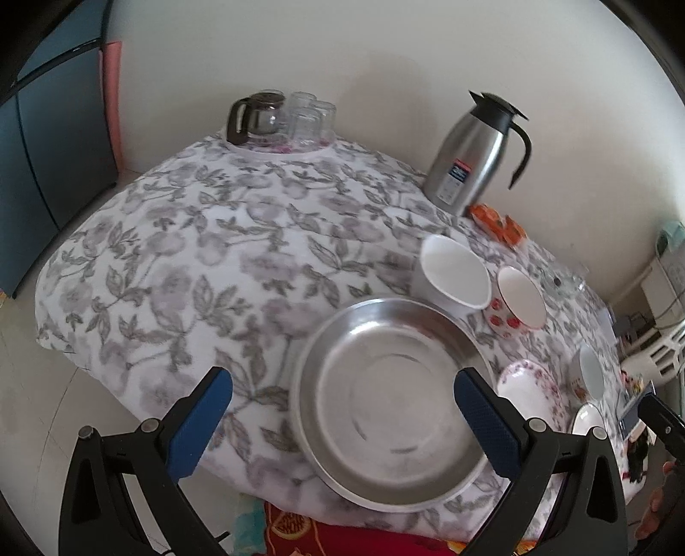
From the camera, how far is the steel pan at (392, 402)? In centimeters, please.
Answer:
26.1 centimeters
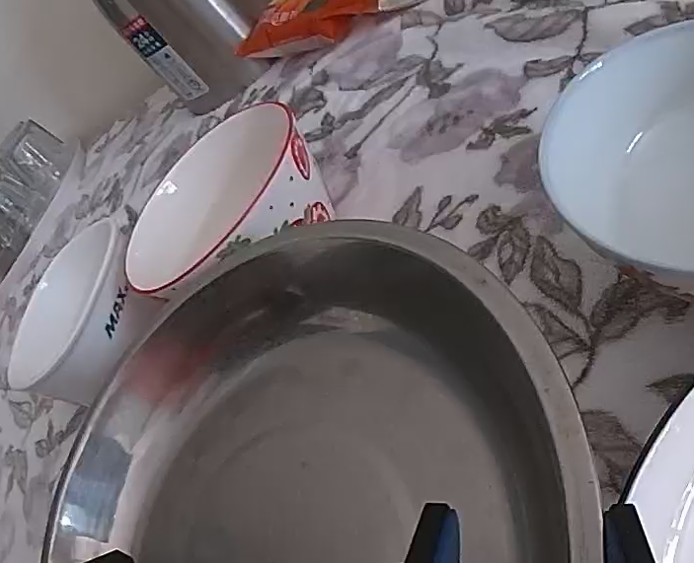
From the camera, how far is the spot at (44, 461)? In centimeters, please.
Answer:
39.2 centimeters
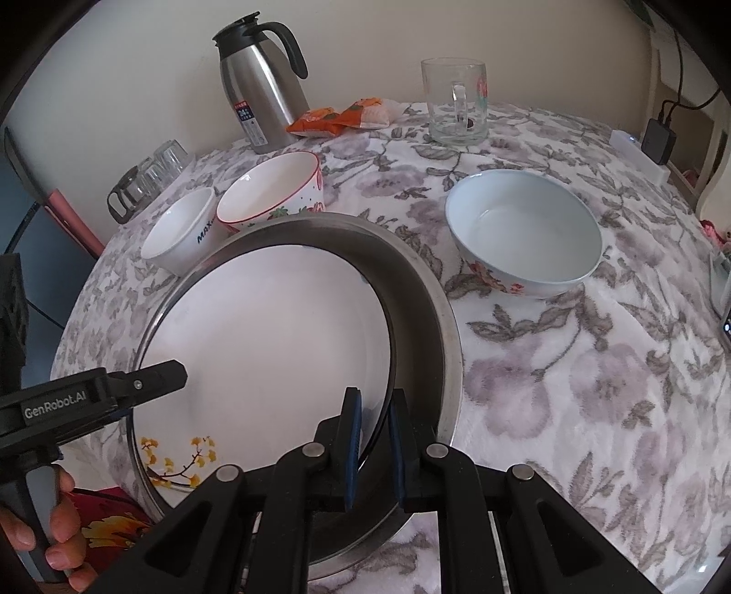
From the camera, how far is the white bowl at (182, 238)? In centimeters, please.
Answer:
22.9 centimeters
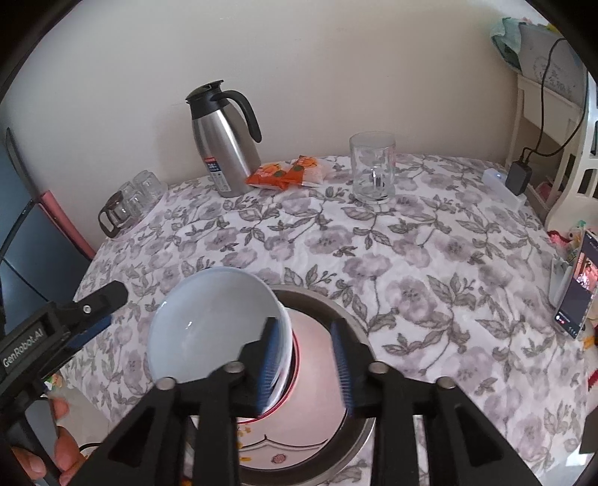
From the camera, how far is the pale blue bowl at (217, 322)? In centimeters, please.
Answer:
17.6 centimeters
